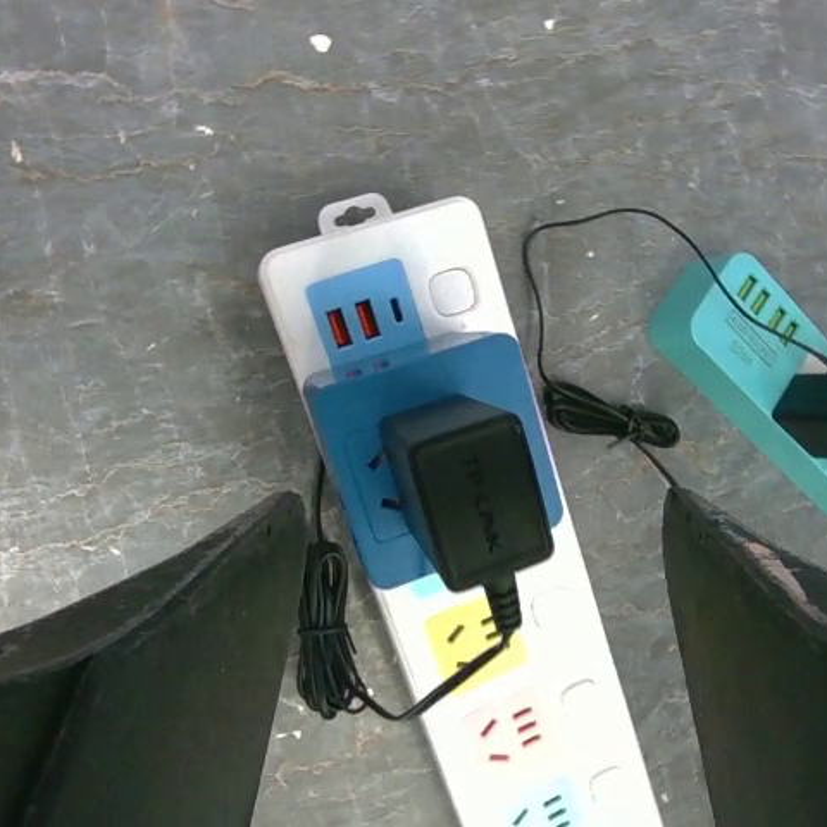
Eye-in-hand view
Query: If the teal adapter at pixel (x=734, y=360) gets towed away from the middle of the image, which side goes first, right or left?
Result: Right
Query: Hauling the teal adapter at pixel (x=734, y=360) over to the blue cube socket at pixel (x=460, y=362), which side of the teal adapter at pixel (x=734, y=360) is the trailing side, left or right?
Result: Right
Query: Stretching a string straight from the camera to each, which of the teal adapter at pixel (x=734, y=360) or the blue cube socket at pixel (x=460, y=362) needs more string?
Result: The teal adapter
